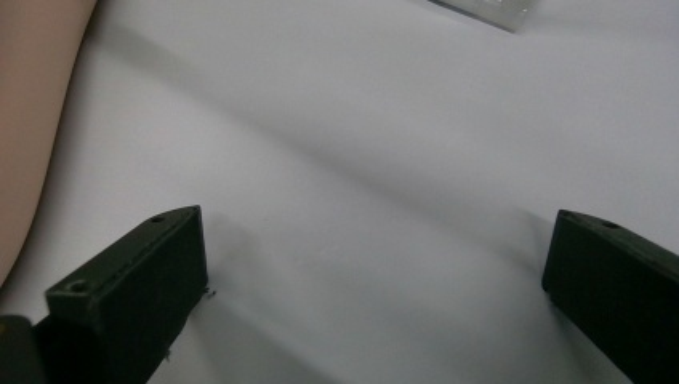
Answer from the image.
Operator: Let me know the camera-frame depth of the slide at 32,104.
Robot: 3.7 inches from the camera.
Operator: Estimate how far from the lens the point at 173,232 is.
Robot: The point at 173,232 sits about 2.8 inches away.
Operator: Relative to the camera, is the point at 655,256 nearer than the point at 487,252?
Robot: yes
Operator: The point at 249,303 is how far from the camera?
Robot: Approximately 3.4 inches.
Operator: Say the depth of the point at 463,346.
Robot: Roughly 3.6 inches from the viewpoint.
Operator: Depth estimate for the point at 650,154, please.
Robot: Estimated at 4.7 inches.
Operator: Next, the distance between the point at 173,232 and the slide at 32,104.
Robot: It comes to 2.5 inches.
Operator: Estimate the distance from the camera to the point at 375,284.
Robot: I'd estimate 3.4 inches.
